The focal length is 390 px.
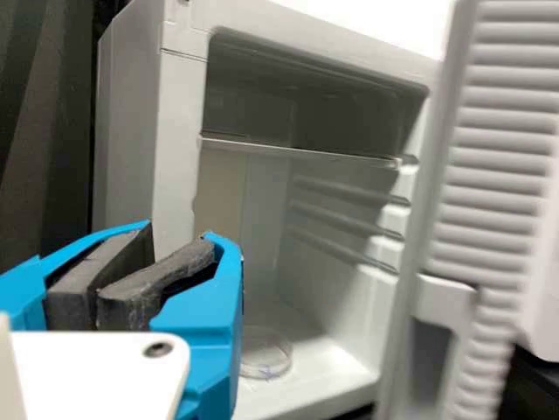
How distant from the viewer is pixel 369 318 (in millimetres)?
359

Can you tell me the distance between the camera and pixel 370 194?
13.42 inches

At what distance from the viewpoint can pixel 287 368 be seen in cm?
32.6

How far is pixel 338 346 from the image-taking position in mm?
373

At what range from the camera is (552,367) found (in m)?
0.378

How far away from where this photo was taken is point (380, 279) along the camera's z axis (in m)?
0.353

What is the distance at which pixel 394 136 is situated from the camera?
331 millimetres

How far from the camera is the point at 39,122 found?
16.73 inches

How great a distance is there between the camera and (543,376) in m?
0.371
